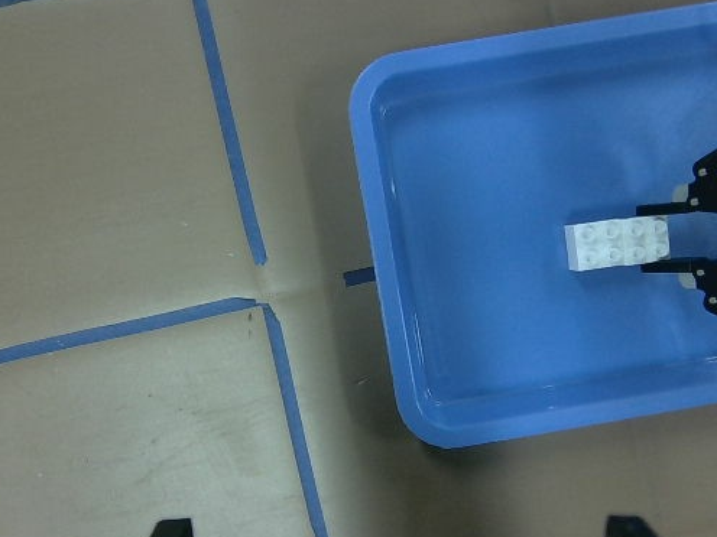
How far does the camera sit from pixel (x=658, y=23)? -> approximately 44.7cm
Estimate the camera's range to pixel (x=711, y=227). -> approximately 48.0cm
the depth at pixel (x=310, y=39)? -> approximately 47.1cm
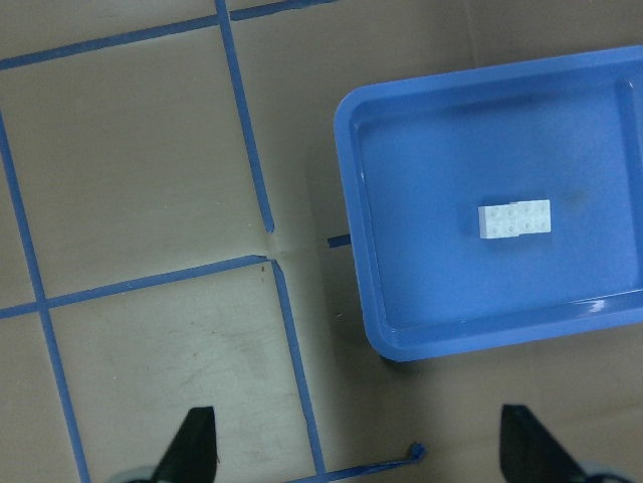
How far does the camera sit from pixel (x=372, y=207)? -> approximately 47.4cm
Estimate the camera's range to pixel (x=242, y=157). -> approximately 46.9cm
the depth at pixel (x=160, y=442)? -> approximately 48.2cm
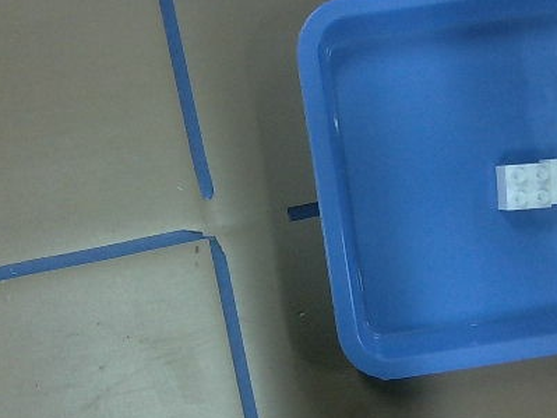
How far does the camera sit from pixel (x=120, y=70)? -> approximately 47.1cm
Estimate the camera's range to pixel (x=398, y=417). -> approximately 48.4cm
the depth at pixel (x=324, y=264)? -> approximately 47.9cm
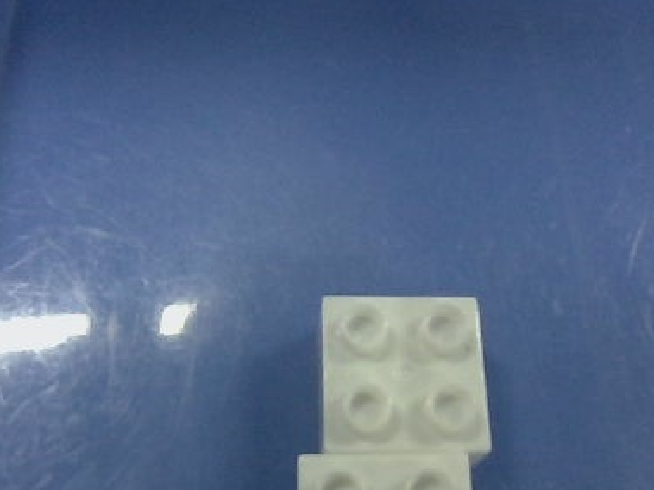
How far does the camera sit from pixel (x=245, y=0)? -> approximately 22.2cm
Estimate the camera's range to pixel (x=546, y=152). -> approximately 20.6cm
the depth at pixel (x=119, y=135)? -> approximately 20.0cm
